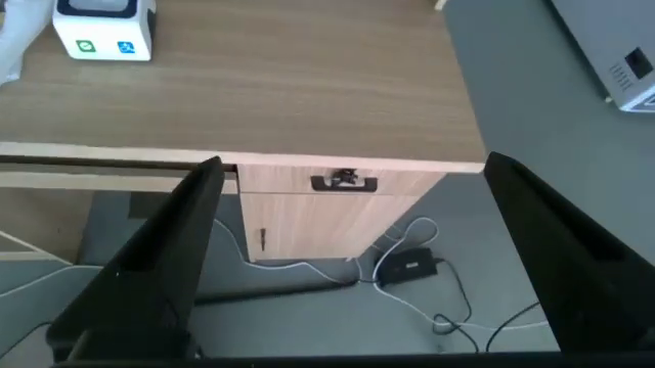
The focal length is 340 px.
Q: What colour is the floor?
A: The floor is grey.
Q: Could you check which is nearer to the camera, the spot at (358, 349) or the spot at (417, 95)? Answer in a sentence.
A: I'd say the spot at (417, 95).
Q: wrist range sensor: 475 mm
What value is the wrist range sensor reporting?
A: 475 mm
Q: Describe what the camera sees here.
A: The camera looks down at a wooden desk with a drawer and a cabinet door below it, and two black gripper fingers reach in from the bottom of the view. A white device with a green and a blue icon sits on the desk. White and black cables and a black power adapter lie on the grey floor.
Q: Say the depth of the point at pixel (104, 29). A rough figure will do. Tell me briefly.
A: 406 millimeters from the camera.
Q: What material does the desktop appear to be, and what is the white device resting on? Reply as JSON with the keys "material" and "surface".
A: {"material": "wood", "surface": "desktop"}
